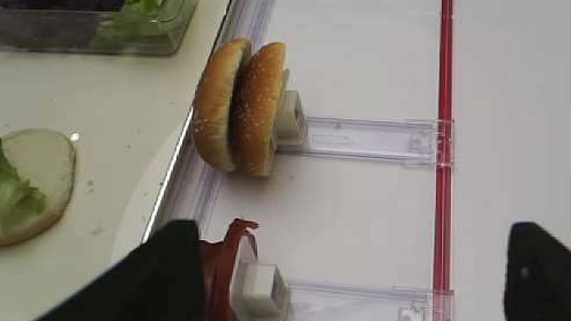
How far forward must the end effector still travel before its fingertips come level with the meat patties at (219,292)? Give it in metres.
Approximately 0.138 m.

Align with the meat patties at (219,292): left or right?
The meat patties at (219,292)? left.

